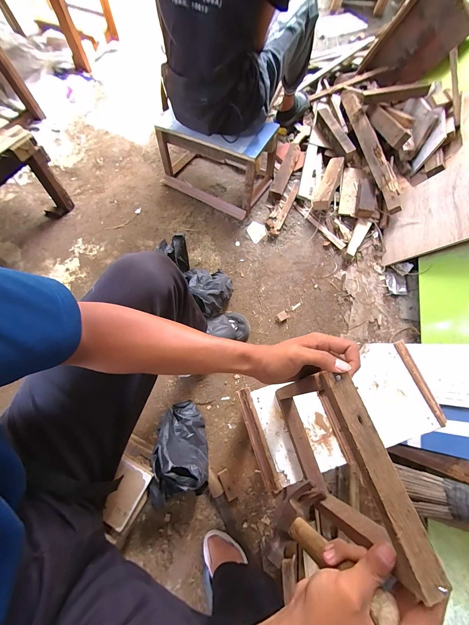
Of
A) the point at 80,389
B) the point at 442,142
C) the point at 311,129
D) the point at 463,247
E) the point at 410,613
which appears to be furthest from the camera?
the point at 311,129

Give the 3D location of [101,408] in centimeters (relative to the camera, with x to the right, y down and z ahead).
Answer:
(-20.6, 14.8, 37.3)

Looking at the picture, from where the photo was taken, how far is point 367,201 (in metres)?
1.016

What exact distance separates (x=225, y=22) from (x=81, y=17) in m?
1.202

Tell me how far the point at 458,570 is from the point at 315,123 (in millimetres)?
1693

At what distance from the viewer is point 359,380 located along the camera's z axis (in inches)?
19.94

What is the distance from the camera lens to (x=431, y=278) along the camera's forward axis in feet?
2.822

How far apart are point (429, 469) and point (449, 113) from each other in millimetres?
1325

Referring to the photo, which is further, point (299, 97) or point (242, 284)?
point (299, 97)

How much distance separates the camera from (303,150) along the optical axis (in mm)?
1249

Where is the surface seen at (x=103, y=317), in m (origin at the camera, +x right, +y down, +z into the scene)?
(-0.158, 0.007, 0.292)

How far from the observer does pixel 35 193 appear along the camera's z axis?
108.2 cm

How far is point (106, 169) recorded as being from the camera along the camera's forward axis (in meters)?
1.175

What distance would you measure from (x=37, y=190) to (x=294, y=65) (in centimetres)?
121.0

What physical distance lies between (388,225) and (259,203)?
1.829 feet

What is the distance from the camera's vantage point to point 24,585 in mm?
290

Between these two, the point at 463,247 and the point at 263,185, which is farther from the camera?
the point at 263,185

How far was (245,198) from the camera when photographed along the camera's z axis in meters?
1.030

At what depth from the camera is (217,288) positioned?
786 mm

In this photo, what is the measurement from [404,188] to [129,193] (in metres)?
1.228

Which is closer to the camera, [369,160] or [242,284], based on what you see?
[242,284]

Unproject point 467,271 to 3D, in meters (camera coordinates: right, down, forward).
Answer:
(0.763, -0.135, 0.790)

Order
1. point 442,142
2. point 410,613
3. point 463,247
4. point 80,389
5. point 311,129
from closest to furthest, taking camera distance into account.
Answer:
point 410,613
point 80,389
point 463,247
point 442,142
point 311,129
